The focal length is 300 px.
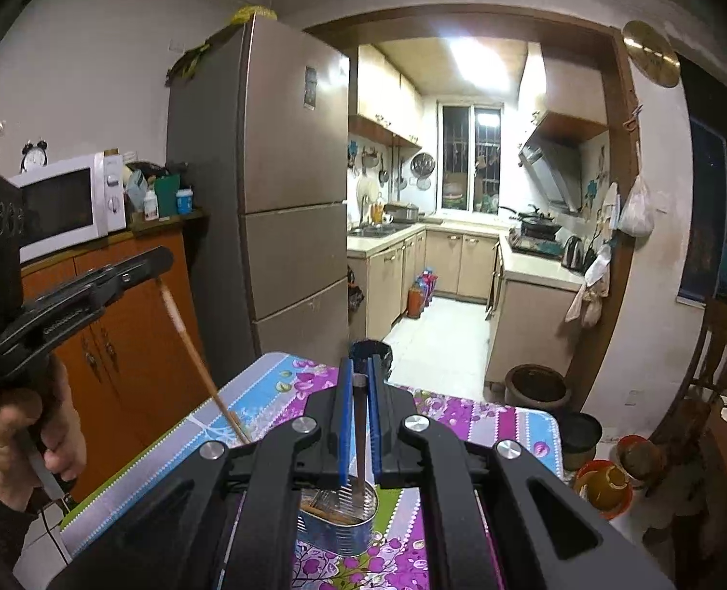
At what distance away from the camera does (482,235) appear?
2.75m

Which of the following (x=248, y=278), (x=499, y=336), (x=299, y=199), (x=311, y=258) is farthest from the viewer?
(x=499, y=336)

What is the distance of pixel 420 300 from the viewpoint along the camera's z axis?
8.808 feet

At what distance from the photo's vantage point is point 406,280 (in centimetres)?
254.0

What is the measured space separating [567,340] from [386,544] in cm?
153.4

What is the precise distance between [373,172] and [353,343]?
180.4 cm

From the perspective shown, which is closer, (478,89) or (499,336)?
(499,336)

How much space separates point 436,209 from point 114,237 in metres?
3.24

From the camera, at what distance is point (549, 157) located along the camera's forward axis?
1570 millimetres

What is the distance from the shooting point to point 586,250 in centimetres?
139.2

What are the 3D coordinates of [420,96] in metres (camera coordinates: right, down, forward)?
(0.650, -2.229, 2.744)

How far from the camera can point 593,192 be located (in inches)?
51.72

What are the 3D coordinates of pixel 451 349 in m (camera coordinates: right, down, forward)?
(0.681, 0.419, 2.203)

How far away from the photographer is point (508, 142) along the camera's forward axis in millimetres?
2739

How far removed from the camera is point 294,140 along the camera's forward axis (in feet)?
2.90

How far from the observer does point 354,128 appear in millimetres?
2113

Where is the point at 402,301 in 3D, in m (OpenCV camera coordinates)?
(0.337, 0.052, 2.548)

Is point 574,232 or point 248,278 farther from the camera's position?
point 574,232

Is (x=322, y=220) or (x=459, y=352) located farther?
(x=459, y=352)

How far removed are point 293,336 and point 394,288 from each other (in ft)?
4.35

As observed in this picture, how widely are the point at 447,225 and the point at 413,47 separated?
5.973 feet

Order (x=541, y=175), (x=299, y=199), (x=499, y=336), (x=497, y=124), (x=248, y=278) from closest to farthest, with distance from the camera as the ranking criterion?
(x=248, y=278), (x=299, y=199), (x=499, y=336), (x=541, y=175), (x=497, y=124)

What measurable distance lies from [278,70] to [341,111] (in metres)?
0.39
